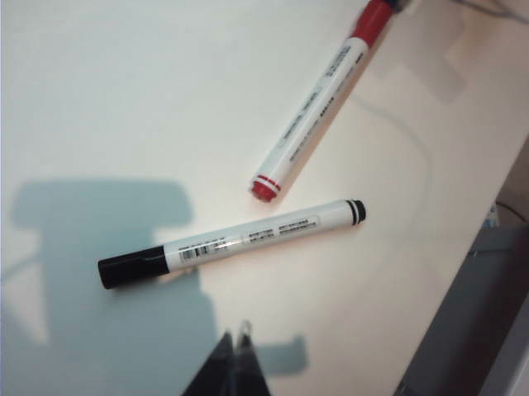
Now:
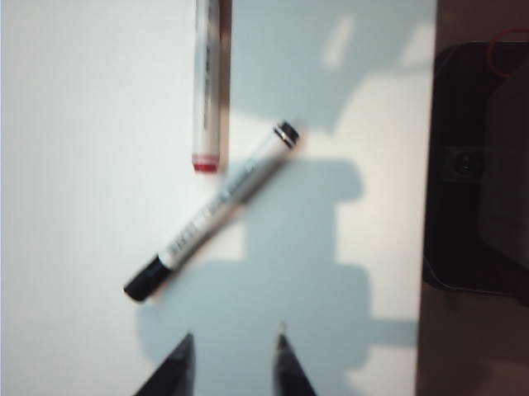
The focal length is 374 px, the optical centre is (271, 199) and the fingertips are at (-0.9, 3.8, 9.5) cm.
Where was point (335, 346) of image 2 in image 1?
out of view
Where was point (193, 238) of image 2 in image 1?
[218, 252]
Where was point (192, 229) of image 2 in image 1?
[220, 243]
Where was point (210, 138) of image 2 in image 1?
[288, 170]
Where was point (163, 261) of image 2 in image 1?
[167, 256]
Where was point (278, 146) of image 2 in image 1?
[346, 216]
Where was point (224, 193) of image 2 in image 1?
[274, 229]
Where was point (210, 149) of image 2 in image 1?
[282, 180]
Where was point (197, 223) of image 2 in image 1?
[229, 241]
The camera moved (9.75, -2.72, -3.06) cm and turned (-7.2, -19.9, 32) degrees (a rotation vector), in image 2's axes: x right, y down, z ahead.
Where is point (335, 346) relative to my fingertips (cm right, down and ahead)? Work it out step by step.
Match in image 1: out of view, so can't triangulate
Depth by eye ≈ 22.5 cm
Right of the camera = (x − centre x) × depth / focal length = (335 − 271) × 22.5 / 374 = 3.9 cm
Down from the camera = (y − centre y) × depth / focal length = (346 − 199) × 22.5 / 374 = 8.8 cm
Offset = (right, down, depth) − fingertips = (3.9, 8.8, 22.5) − (-0.9, 3.8, 9.5) = (4.8, 5.0, 13.0) cm
If I closed now, would that point be between the fingertips? no
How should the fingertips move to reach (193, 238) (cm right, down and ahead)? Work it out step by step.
Match in image 1: (218, 252)
Lens distortion: small
Without the rotation = (218, 252) rotated by (7.2, 19.9, -32) degrees = (367, 191)
Disparity in x = 367 − 193 = 174 px
Pixels from centre = 367 − 271 = 96 px
Depth = (focal length × move right − pixels from centre × move ahead) / disparity = (374 × 9.75 − 96 × (-3.06)) / 174 = (3646.5 − (-293.76)) / 174 = 3940.26 / 174 = 22.6 cm
Right of the camera = (x − centre x) × depth / focal length = (193 − 271) × 22.6 / 374 = -4.7 cm
Down from the camera = (y − centre y) × depth / focal length = (238 − 199) × 22.6 / 374 = 2.4 cm
Offset = (right, down, depth) − fingertips = (-4.7, 2.4, 22.6) − (-0.9, 3.8, 9.5) = (-3.8, -1.4, 13.1) cm
If I closed now, would that point be between the fingertips? no
